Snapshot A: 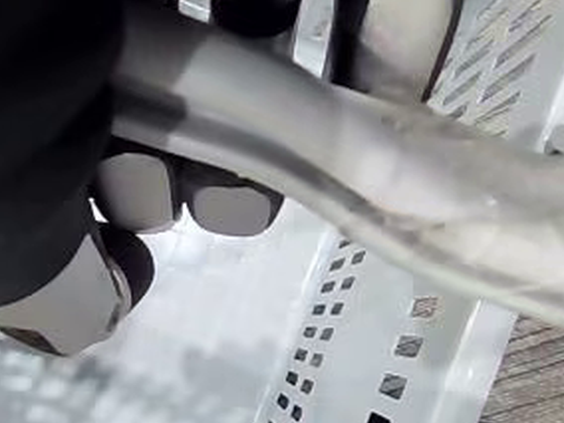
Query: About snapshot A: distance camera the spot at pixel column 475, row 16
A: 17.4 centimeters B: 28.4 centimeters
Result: B
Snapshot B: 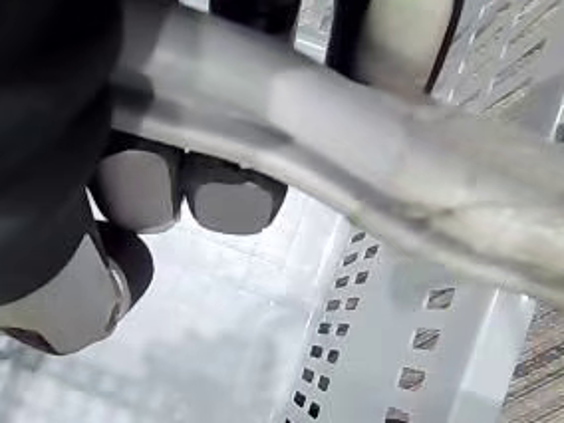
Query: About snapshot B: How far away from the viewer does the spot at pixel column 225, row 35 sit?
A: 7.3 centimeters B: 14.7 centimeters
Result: A
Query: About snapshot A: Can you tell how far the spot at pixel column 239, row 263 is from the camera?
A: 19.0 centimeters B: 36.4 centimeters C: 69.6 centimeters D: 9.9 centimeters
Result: B
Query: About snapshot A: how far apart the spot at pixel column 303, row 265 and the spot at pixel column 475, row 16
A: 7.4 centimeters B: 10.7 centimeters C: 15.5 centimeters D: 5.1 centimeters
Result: C
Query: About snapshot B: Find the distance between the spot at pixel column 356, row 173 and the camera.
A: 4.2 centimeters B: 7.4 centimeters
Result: B
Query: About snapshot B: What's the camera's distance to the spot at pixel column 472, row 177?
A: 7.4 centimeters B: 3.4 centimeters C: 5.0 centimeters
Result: A
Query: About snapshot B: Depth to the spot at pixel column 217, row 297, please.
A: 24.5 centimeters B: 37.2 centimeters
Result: B
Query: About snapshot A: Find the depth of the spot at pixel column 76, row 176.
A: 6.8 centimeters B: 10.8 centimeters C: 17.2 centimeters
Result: A
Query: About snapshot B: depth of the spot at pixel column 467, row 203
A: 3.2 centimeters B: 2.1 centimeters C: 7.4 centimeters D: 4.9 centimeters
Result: C
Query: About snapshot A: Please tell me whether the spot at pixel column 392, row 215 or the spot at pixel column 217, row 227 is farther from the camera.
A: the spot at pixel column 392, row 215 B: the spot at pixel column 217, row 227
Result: B
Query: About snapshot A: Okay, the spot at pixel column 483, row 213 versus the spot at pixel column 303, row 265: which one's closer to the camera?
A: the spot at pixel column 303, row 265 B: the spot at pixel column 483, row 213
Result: B
